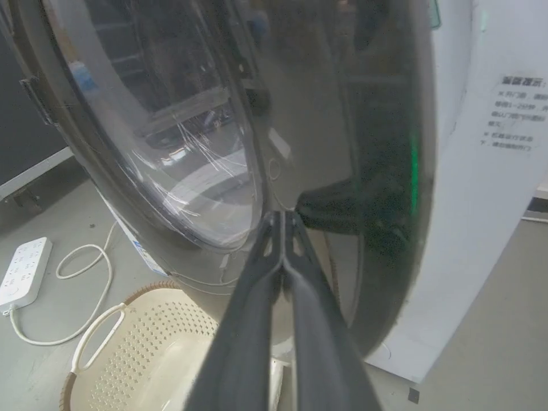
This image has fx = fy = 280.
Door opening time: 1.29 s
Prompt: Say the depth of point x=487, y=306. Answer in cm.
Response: 54.4 cm

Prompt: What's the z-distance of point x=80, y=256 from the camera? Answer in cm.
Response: 81.9 cm

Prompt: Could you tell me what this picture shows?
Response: A gripper is up close to the open round door of a white front-loading machine, with a cream basket and a power strip on the grey floor.

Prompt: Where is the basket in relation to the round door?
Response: The basket is on the floor beneath the open round door.

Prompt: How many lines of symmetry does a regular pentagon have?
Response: Five

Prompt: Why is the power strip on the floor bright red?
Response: The power strip is actually white, not red.

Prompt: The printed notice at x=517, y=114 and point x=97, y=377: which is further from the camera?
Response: point x=97, y=377

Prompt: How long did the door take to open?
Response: 1.29 s

